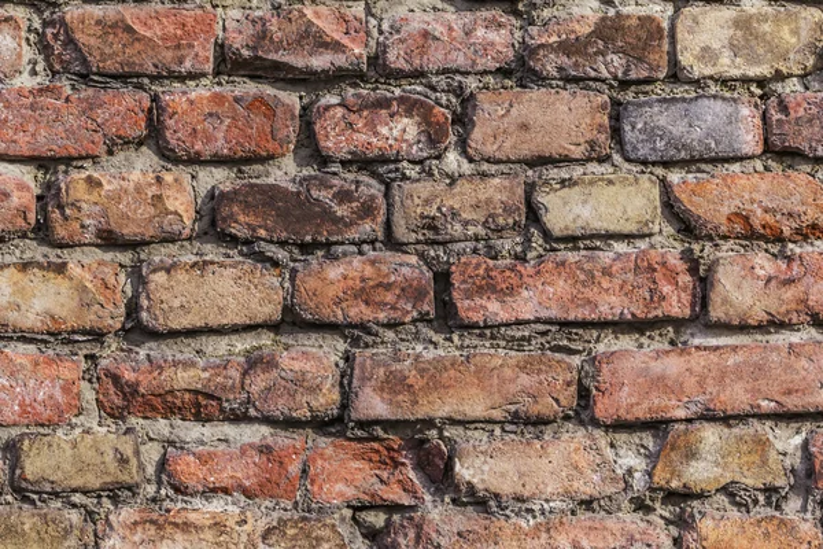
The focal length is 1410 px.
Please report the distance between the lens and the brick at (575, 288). It's 1.38 m away.
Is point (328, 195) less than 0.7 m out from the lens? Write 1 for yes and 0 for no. 0
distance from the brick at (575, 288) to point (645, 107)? Roughly 0.19 m.
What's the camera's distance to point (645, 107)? That's 1.40 m.
